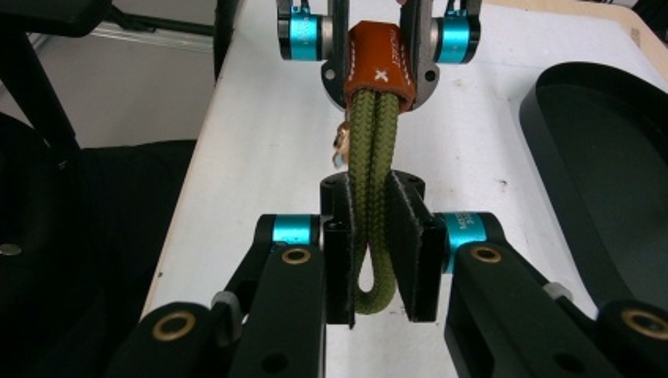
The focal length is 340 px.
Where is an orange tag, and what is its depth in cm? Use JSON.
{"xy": [378, 63], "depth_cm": 9.3}
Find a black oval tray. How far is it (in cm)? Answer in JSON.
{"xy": [593, 111], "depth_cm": 35.8}
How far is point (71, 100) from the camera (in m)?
1.079
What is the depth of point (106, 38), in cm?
125.7
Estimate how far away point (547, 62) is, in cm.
40.5
